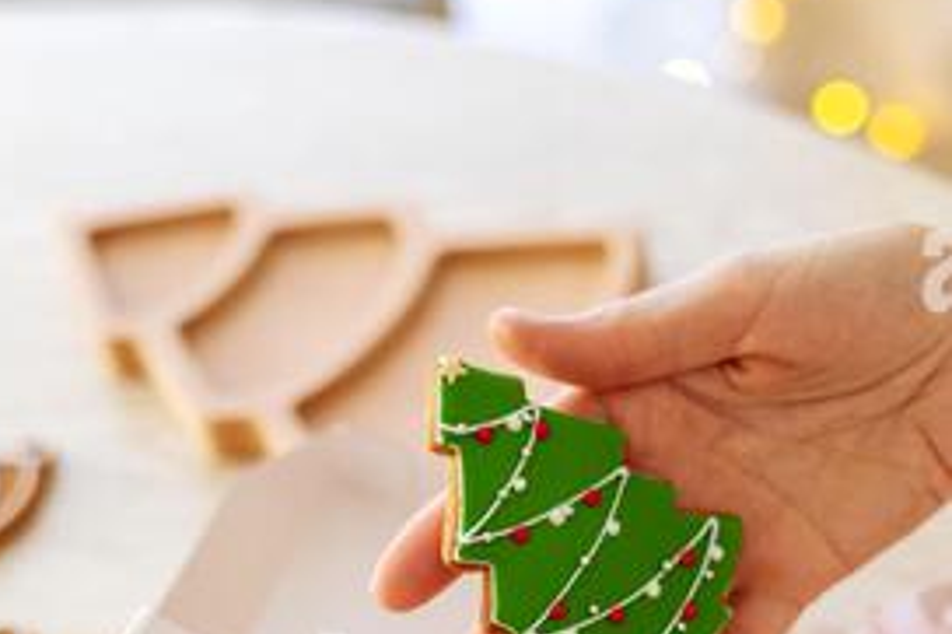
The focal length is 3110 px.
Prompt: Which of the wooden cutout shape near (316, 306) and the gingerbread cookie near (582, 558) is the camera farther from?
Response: wooden cutout shape

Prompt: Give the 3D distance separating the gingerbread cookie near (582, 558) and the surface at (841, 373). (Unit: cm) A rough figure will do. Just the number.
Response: 12

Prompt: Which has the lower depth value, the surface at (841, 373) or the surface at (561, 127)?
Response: surface at (841, 373)

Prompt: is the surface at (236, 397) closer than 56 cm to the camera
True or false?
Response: false

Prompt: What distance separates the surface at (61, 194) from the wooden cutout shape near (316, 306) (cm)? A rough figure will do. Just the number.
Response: 11

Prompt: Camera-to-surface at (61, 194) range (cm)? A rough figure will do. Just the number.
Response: 107

